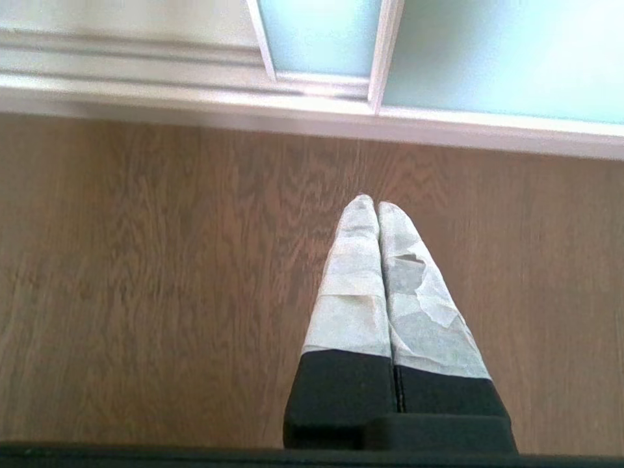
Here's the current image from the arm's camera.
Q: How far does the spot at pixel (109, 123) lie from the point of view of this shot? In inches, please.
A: 27.8 inches
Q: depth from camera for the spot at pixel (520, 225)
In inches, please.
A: 26.3 inches
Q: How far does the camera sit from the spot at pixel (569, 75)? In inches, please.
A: 19.4 inches
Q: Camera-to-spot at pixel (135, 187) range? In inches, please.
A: 27.0 inches
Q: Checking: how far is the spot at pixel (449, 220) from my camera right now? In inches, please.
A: 26.4 inches
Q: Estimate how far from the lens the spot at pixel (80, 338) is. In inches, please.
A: 25.4 inches
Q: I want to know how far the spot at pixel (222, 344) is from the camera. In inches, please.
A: 25.1 inches
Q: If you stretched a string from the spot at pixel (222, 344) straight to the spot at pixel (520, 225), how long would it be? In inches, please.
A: 20.2 inches
